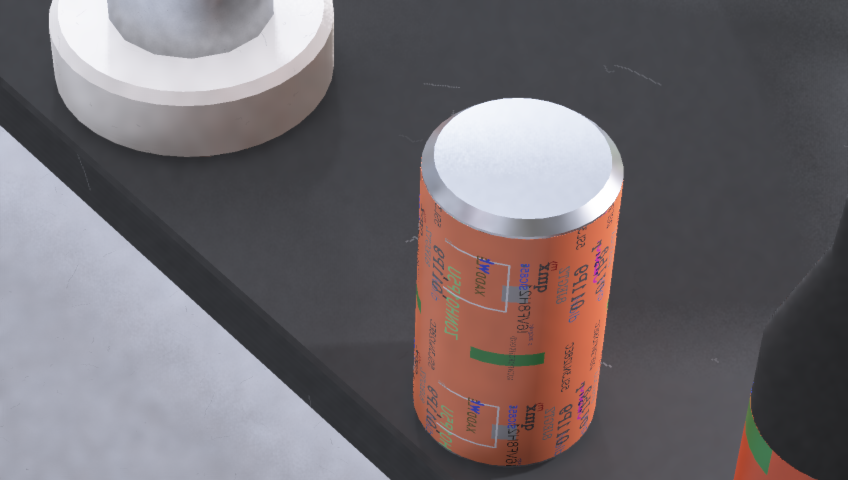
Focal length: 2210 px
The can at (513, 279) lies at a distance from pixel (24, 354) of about 106.1 cm.
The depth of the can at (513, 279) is 70.9 cm.
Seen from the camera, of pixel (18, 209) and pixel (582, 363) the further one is pixel (18, 209).
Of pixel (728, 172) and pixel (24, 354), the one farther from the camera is pixel (24, 354).
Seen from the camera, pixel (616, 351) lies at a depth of 82.1 cm.
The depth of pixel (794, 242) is 86.5 cm.
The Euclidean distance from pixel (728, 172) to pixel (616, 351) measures 11.2 cm.
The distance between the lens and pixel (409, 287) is 84.2 cm.
